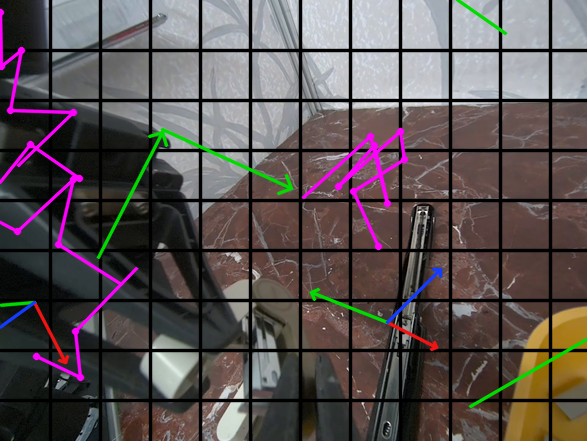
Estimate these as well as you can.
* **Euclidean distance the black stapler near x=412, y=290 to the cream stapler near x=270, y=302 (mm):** 177
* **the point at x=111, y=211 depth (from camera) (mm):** 104
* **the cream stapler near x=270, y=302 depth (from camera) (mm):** 124
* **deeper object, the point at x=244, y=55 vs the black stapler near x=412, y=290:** point at x=244, y=55
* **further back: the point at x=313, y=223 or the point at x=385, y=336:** point at x=313, y=223
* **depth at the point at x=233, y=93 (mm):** 654
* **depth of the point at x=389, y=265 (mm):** 300
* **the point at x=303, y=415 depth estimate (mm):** 78
